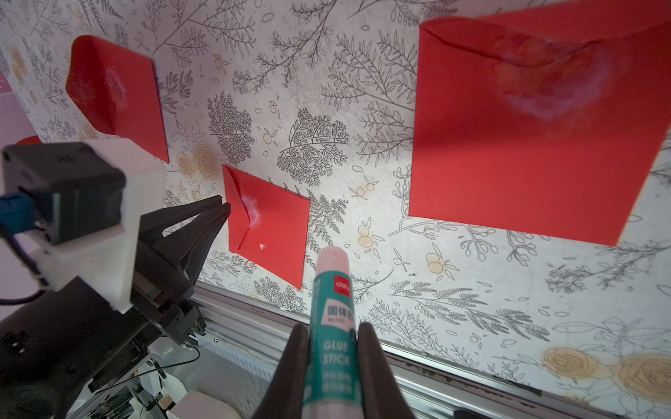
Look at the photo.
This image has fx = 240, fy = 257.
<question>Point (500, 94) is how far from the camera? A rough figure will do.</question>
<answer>Approx. 0.13m</answer>
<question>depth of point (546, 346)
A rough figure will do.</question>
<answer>Approx. 0.16m</answer>
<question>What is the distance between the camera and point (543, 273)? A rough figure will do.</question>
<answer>Approx. 0.15m</answer>
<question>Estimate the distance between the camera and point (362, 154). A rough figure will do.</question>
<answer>Approx. 0.17m</answer>
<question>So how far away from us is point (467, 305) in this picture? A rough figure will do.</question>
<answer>Approx. 0.18m</answer>
